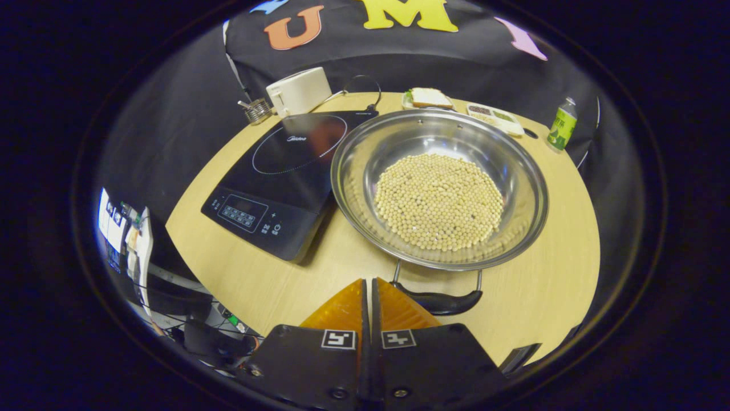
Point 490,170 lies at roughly 236 mm from the camera.
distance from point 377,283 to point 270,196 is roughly 186 mm
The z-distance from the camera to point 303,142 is 291 mm.
